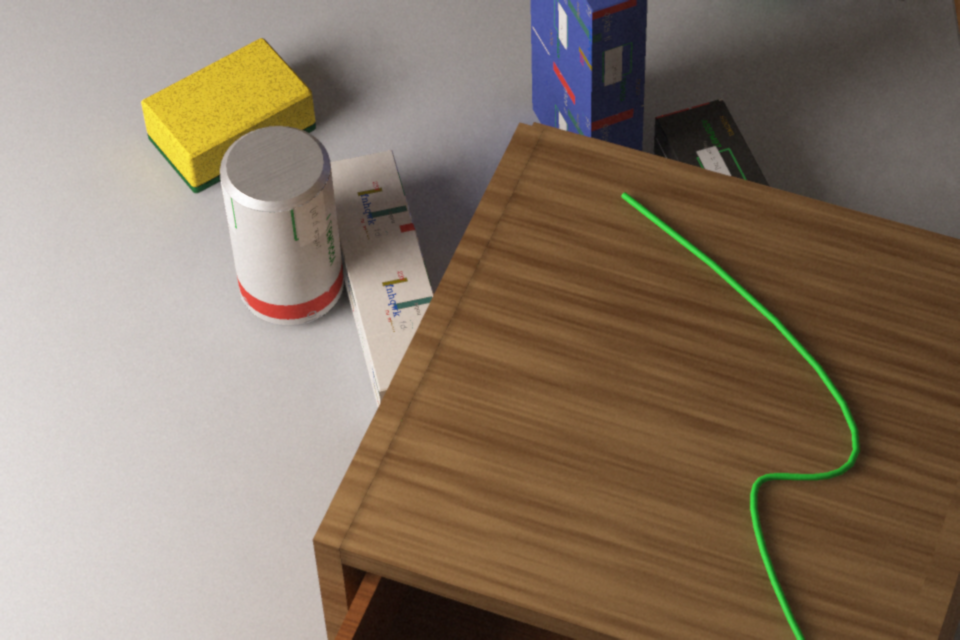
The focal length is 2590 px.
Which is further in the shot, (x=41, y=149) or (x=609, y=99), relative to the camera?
(x=41, y=149)

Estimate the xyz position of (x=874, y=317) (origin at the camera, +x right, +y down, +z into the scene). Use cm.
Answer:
(20.9, -0.1, 137.2)

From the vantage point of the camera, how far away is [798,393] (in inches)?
52.91

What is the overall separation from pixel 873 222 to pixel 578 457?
222 mm

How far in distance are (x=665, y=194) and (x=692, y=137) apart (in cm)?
24.1

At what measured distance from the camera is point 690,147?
65.11 inches

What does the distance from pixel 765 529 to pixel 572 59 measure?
0.41 m

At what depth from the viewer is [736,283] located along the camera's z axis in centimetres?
138.3

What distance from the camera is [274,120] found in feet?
5.52

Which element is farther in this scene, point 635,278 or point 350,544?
point 635,278

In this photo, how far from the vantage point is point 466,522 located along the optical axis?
1.30 meters

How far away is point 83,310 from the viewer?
5.362ft

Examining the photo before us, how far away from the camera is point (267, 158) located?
5.069 ft

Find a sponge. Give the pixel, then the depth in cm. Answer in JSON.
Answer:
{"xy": [225, 110], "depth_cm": 167.9}

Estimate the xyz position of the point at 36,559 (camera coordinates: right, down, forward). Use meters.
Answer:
(-0.261, 0.141, 1.526)

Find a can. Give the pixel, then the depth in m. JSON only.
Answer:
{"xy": [283, 224], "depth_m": 1.537}

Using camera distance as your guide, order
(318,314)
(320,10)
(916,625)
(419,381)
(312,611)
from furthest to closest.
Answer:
1. (320,10)
2. (318,314)
3. (312,611)
4. (419,381)
5. (916,625)

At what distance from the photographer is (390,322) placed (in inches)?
62.06

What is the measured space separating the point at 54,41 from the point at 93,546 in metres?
0.41
